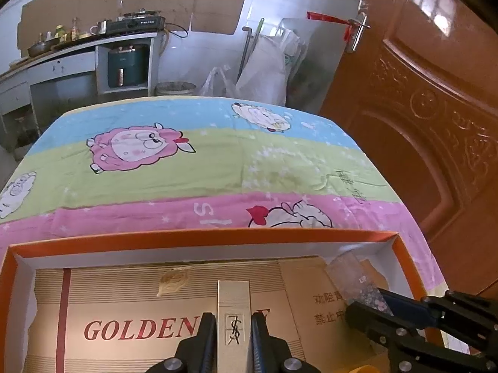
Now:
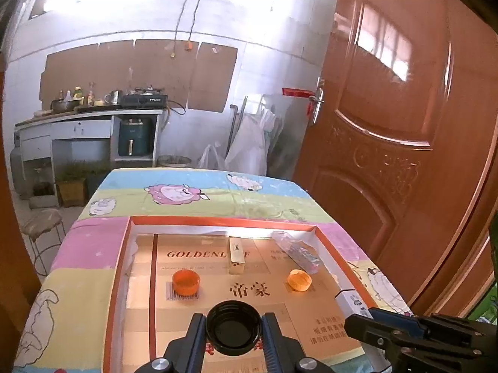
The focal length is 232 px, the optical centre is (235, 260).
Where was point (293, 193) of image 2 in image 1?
[337, 140]
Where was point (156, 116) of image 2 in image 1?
[150, 40]
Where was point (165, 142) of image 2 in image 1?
[165, 67]
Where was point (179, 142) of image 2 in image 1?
[182, 67]
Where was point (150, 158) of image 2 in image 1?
[145, 87]
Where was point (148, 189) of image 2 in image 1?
[93, 141]
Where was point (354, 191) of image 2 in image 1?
[408, 146]
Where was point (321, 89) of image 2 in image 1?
[364, 14]
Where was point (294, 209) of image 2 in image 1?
[344, 170]
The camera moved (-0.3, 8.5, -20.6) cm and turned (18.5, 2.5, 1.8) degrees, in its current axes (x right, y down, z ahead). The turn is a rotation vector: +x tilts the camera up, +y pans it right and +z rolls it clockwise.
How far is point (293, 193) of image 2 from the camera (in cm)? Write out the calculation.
In image 1: (337, 140)
Lens distortion: too large to triangulate
Depth by eye ≈ 59.0 cm
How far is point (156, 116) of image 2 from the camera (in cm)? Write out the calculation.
In image 1: (150, 40)
Lens distortion: too large to triangulate
Depth by eye ≈ 126.4 cm
